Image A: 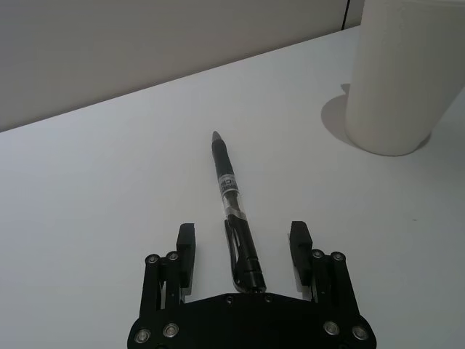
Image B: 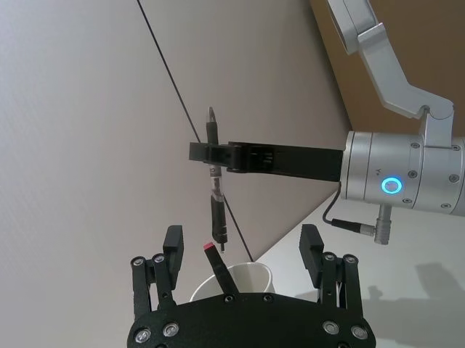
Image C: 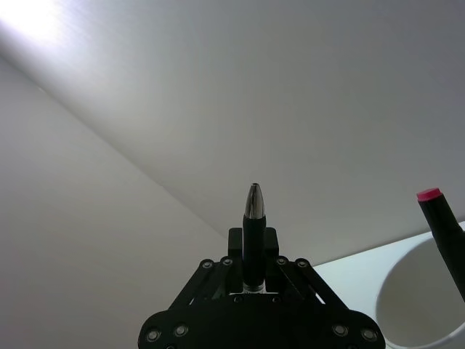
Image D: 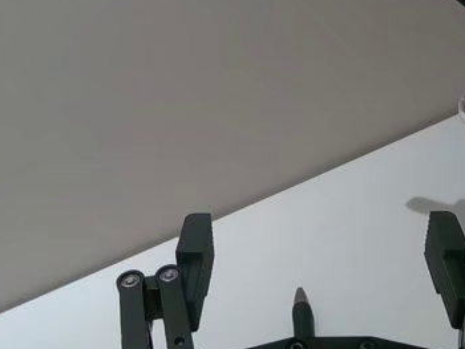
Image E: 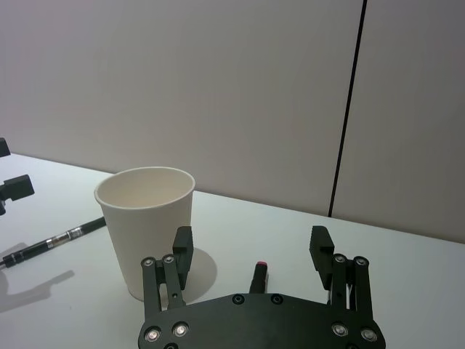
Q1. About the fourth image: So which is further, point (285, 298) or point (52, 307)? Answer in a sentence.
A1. Of point (285, 298) and point (52, 307), the one farther from the camera is point (52, 307).

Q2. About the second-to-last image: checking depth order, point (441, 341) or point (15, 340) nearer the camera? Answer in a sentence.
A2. Out of point (441, 341) and point (15, 340), closest to the camera is point (441, 341).

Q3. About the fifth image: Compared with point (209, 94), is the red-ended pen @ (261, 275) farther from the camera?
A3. Nope.

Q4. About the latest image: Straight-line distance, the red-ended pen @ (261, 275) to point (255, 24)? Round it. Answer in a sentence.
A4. Measured point to point, the red-ended pen @ (261, 275) and point (255, 24) are 31cm apart.

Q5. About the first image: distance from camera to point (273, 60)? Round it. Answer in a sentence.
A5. The range from the camera to point (273, 60) is 31cm.

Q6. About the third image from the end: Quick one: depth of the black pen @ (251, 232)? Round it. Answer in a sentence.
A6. In camera coordinates, the black pen @ (251, 232) has a depth of 15cm.

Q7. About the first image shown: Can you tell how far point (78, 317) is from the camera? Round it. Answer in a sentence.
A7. Point (78, 317) lies at roughly 14cm from the camera.

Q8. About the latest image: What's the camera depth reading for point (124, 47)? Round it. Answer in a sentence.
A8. Point (124, 47) is at a depth of 45cm.

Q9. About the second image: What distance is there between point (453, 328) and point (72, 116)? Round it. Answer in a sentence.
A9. Point (453, 328) and point (72, 116) sit about 52cm from each other.

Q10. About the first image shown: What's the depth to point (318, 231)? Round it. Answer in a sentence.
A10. The estimated depth of point (318, 231) from the camera is 17cm.

